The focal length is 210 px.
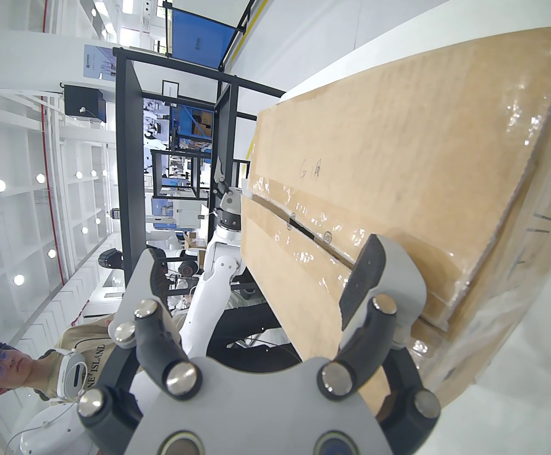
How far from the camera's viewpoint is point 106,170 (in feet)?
15.918

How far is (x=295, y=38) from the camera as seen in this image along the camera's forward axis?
1583 mm

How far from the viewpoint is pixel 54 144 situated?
393.0cm

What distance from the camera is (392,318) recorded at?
0.068m

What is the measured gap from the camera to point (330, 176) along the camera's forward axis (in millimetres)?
152

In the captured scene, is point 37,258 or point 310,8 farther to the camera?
point 37,258

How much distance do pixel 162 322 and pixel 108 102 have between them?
16.340ft

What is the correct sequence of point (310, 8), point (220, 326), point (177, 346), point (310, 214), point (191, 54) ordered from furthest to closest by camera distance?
point (191, 54)
point (310, 8)
point (220, 326)
point (310, 214)
point (177, 346)

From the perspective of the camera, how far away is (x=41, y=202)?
4.025m

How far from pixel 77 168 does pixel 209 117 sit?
3.485 m

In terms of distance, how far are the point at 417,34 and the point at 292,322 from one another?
0.387 meters

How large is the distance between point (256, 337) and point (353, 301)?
1.240m

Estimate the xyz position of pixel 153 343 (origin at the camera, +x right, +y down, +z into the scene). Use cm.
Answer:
(-3.6, 3.6, 6.7)

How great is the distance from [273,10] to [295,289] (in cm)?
281.8

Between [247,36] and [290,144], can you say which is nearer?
[290,144]

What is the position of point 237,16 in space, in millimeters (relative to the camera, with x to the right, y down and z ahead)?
(-368, -2772, 2468)

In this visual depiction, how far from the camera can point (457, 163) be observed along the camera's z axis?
3.34 inches

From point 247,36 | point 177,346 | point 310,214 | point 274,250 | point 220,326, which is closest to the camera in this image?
point 177,346

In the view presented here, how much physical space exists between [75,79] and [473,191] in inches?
179.07

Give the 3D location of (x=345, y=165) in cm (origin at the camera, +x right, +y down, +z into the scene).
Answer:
(5.3, -4.4, 13.9)

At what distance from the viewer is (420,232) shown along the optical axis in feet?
0.313

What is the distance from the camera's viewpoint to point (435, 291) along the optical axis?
0.302 ft
